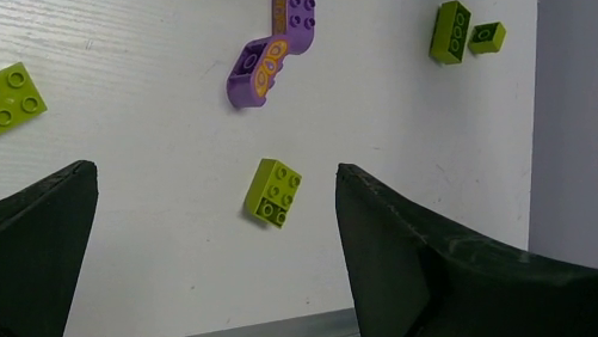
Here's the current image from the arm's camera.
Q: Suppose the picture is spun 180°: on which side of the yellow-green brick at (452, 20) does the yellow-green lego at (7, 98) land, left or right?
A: right
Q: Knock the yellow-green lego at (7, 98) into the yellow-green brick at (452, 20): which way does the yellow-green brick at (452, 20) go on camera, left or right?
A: right
